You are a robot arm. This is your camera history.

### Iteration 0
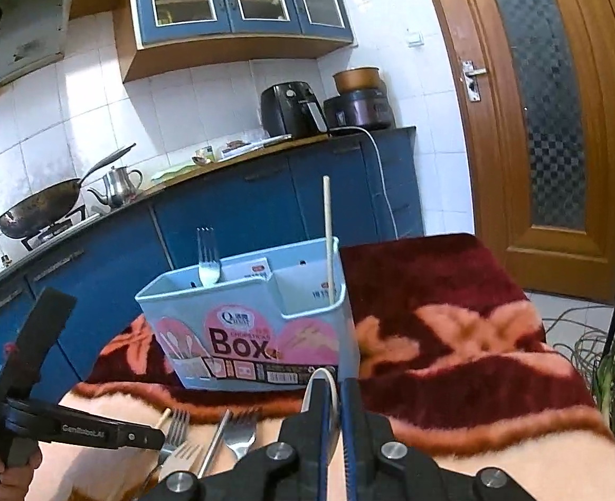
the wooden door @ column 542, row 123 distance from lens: 963mm
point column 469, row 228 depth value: 1453mm
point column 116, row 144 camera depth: 1098mm
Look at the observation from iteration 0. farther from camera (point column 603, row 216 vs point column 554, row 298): point column 554, row 298

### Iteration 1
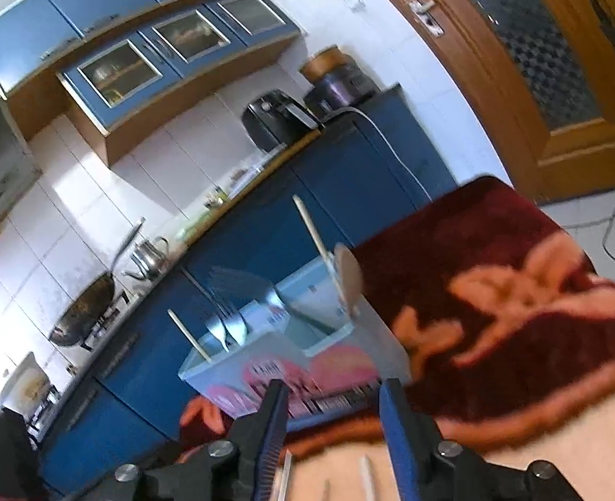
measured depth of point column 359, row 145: 1212mm
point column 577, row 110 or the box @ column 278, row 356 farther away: point column 577, row 110
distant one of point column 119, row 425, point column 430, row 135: point column 430, row 135
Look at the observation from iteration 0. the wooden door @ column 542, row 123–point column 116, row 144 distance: 1667mm
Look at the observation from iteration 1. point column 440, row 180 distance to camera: 1452mm
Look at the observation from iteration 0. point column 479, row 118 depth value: 1128mm
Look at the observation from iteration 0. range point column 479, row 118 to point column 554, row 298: 858mm
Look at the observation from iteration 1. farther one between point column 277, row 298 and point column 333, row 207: point column 333, row 207
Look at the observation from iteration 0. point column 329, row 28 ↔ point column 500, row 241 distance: 1307mm
